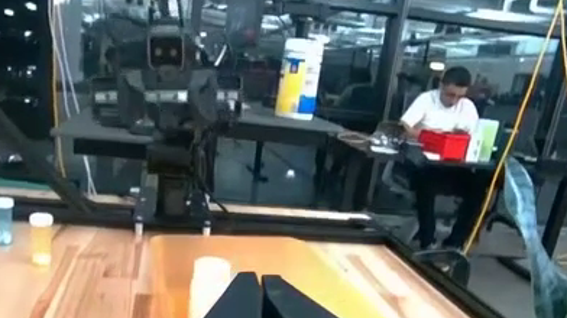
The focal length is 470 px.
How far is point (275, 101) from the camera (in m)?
1.380
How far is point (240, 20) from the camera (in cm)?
139.0
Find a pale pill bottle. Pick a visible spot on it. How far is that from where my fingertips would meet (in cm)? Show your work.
Where the fingertips would meet: pixel (265, 290), depth ≈ 10.9 cm
Pale pill bottle: pixel (41, 218), depth ≈ 57.4 cm
Ahead = object depth - fingertip depth = 57.4 - 10.9 = 46.5 cm
Right of the fingertips ≈ -23.1 cm
Down from the fingertips ≈ -0.8 cm
Total distance = sqrt(ahead^2 + right^2 + down^2) = sqrt(46.5^2 + (-23.1)^2 + (-0.8)^2) = 51.9 cm
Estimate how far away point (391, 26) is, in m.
3.385
